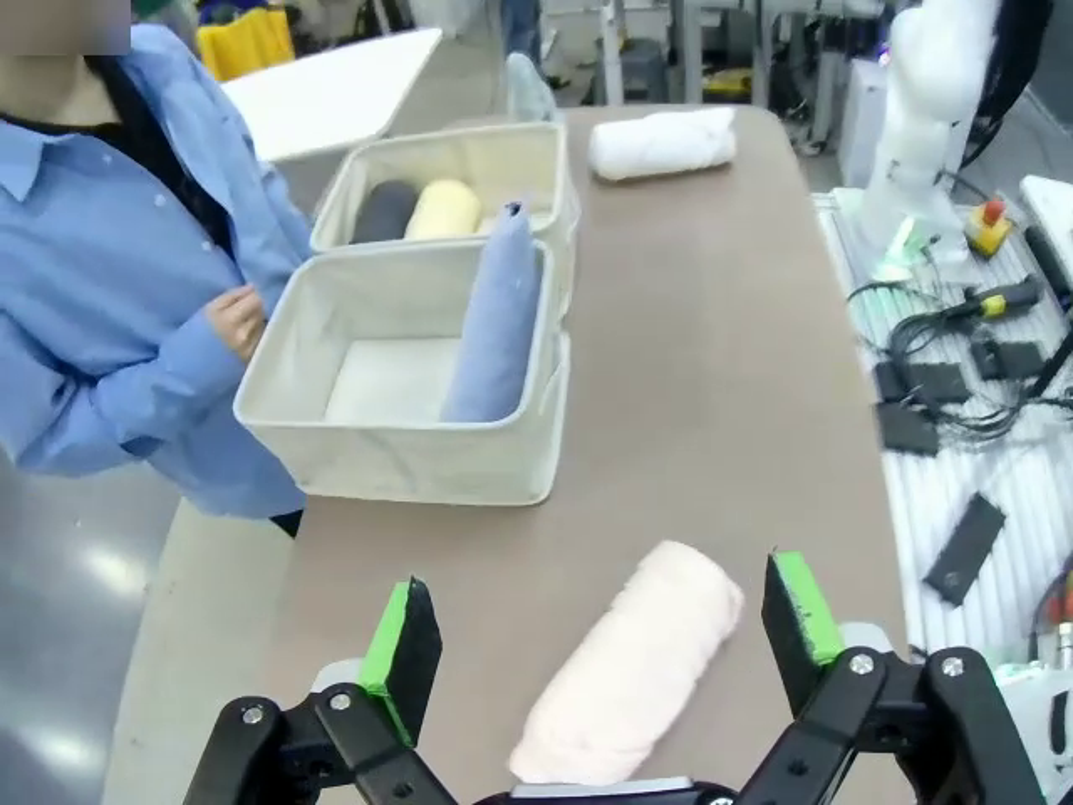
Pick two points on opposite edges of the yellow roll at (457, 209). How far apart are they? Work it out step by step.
True size: about 8.4 cm
Edges: (416, 209), (480, 209)
Apparent size = 480 - 416 = 64 px
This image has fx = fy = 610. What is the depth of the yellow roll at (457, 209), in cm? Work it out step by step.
Depth = focal length * true size / apparent size = 610 * 8.4 / 64 = 80.1 cm
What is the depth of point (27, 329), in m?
0.461
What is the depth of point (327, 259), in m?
0.621
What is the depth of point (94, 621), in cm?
151.5
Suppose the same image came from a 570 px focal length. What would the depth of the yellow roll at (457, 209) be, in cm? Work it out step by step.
Depth = focal length * true size / apparent size = 570 * 8.4 / 64 = 74.8 cm
